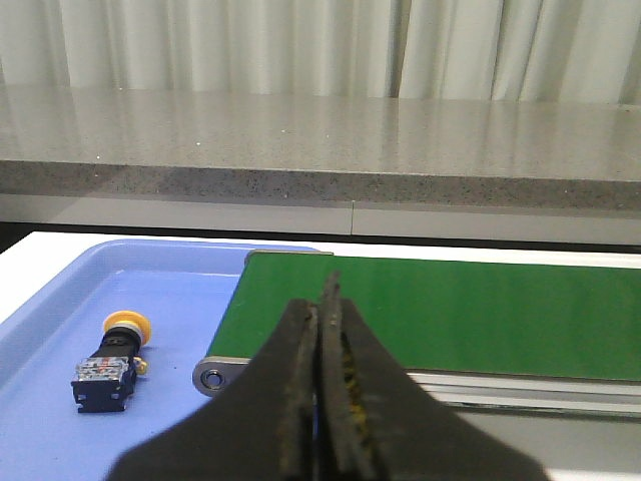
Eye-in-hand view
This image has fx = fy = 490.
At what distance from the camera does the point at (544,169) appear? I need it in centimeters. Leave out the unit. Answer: 62.1
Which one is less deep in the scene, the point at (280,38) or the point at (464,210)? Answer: point at (464,210)
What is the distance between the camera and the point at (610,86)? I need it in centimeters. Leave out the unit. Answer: 118.4
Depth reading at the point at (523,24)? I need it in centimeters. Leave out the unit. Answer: 112.6
